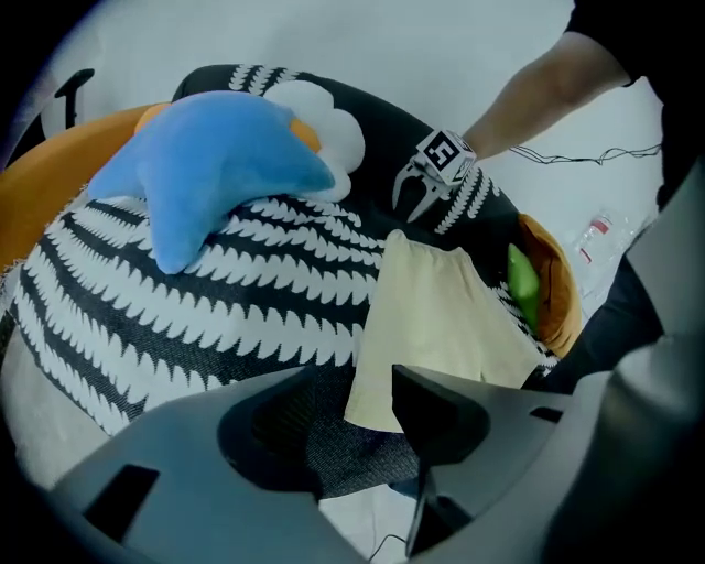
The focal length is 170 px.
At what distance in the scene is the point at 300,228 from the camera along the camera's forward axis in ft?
0.710

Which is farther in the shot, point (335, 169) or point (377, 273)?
point (335, 169)

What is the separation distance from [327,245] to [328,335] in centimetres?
13.3

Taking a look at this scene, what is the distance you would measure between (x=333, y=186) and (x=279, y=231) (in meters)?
0.113

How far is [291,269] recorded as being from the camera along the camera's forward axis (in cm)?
17.0

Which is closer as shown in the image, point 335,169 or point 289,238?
point 289,238

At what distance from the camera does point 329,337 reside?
14.8 cm

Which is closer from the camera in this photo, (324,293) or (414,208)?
(324,293)

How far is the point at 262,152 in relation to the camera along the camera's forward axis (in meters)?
0.150

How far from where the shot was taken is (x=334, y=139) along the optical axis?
0.296m

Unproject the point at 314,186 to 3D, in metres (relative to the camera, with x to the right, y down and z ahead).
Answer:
(-0.058, -0.144, 0.222)

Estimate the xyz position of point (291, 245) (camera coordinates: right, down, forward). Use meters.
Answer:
(-0.075, -0.047, 0.192)

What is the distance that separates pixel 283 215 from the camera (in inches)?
9.36

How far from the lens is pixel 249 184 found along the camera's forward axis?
6.52 inches

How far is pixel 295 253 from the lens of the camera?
0.186m

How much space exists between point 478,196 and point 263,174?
609 mm

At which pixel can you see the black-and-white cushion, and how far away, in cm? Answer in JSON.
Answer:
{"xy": [220, 307], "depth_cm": 12.1}
